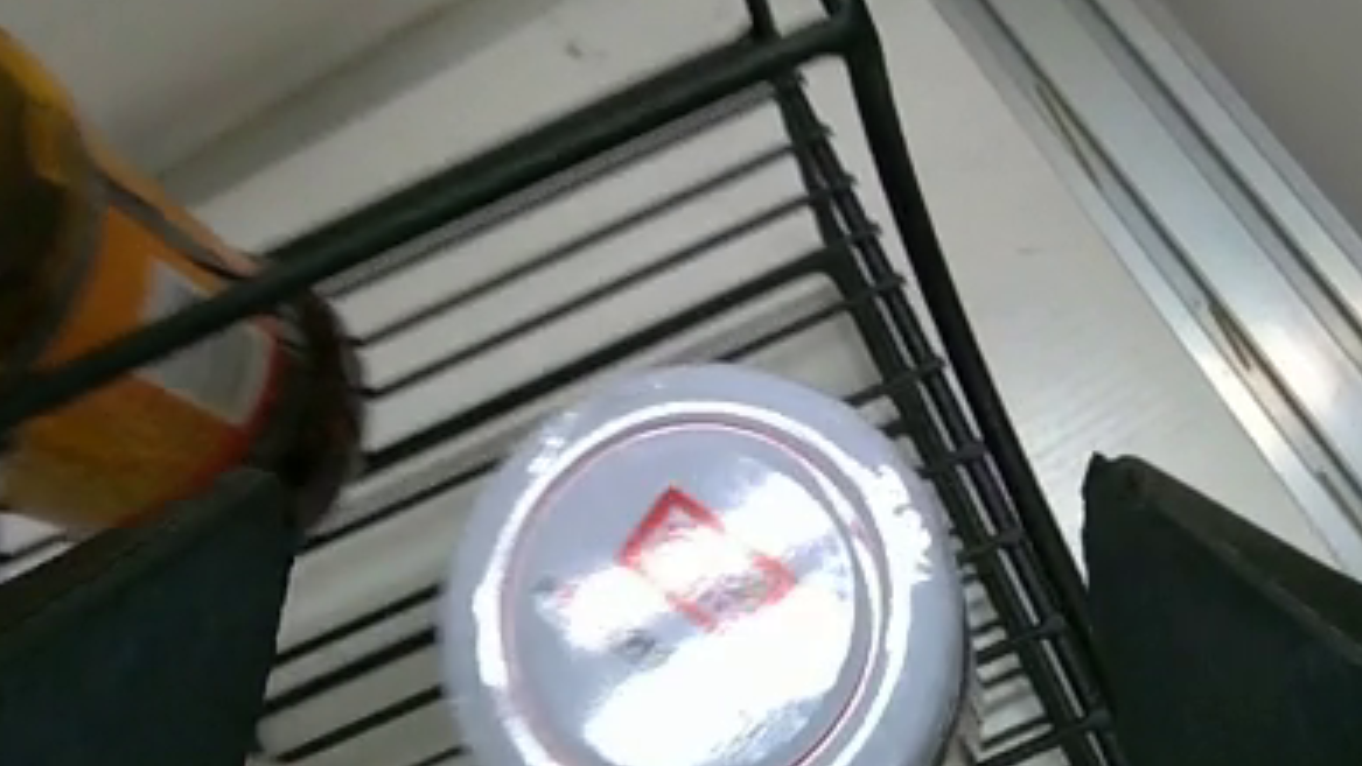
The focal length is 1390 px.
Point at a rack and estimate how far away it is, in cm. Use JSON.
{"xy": [681, 218], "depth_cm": 44.9}
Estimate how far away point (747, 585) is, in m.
0.161
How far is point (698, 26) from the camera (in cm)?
48.1
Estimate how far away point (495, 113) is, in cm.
48.2
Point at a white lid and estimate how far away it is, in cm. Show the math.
Location: (705, 603)
Endpoints: (442, 627), (964, 627)
Span in the image = 964 - 442 = 522 px
Actual span: about 6.2 cm
Distance = focal length * actual span / span in the image = 1390 * 6.2 / 522 = 16.5 cm
